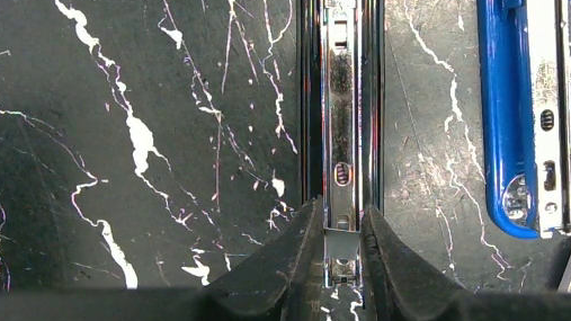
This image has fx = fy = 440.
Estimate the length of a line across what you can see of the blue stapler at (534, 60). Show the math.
Actual size ~ 3.6 cm
Edge pixels: (481, 62), (567, 60)
Size in the image = sqrt((567 - 481)**2 + (62 - 60)**2) = 86 px
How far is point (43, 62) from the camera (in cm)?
20.1
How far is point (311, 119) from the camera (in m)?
0.185
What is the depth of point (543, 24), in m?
0.169
